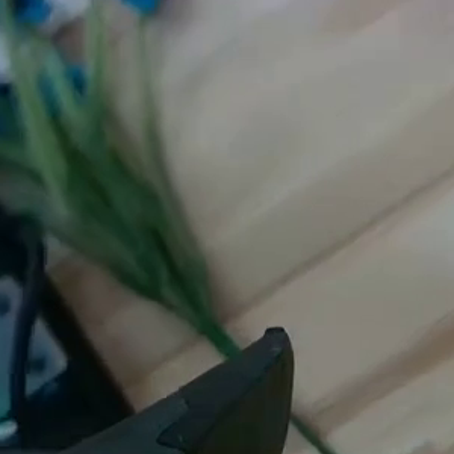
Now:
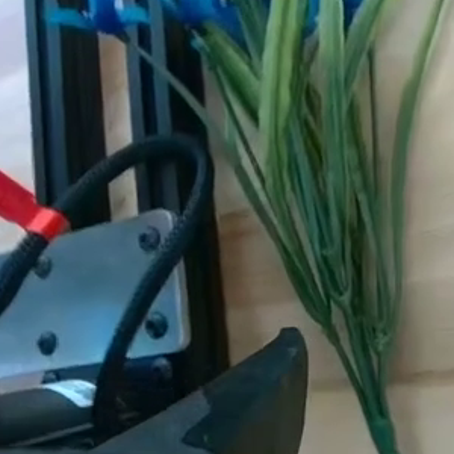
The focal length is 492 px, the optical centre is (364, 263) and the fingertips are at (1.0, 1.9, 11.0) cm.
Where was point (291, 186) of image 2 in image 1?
[96, 222]
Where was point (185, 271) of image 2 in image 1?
[44, 317]
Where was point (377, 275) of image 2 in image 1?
[183, 255]
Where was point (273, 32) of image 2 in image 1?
[30, 122]
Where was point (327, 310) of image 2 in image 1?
[157, 290]
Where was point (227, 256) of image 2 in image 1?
[70, 296]
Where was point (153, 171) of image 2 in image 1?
out of view
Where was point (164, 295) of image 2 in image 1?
[35, 339]
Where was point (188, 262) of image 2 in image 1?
[44, 309]
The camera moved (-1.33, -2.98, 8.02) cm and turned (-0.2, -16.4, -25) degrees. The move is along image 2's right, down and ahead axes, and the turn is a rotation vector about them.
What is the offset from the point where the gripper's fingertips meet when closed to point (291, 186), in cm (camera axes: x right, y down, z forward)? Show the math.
In image 1: (96, 222)
Lens distortion: small, but the shift is too small to rely on once the turn is undone
Depth by eye: about 15.6 cm
Right of the camera = (x - centre x) * depth / focal length = (291 - 364) * 15.6 / 492 = -2.3 cm
Down from the camera = (y - centre y) * depth / focal length = (186 - 263) * 15.6 / 492 = -2.4 cm
From the fingertips = (right, down, depth) - fingertips = (-2.3, -2.4, 15.6) - (1.0, 1.9, 11.0) = (-3.3, -4.3, 4.6) cm
Would the fingertips close on that exact spot? no
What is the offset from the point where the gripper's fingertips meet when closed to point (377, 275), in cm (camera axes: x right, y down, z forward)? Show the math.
In image 1: (183, 255)
Lens distortion: small
Without the rotation = (183, 255) rotated by (0.2, 16.4, 25) degrees = (346, 212)
Disparity in y = 212 - 275 = -63 px
Pixels from centre = 212 - 263 = -51 px
Depth = (focal length * move down - pixels from centre * move ahead) / disparity = (492 * (-2.98) - (-51) * 8.02) / (-63) = (-1466.16 - (-409.02)) / (-63) = -1057.14 / (-63) = 16.8 cm
Right of the camera = (x - centre x) * depth / focal length = (377 - 364) * 16.8 / 492 = 0.4 cm
Down from the camera = (y - centre y) * depth / focal length = (275 - 263) * 16.8 / 492 = 0.4 cm
From the fingertips = (right, down, depth) - fingertips = (0.4, 0.4, 16.8) - (1.0, 1.9, 11.0) = (-0.6, -1.5, 5.8) cm
Would the fingertips close on that exact spot? no
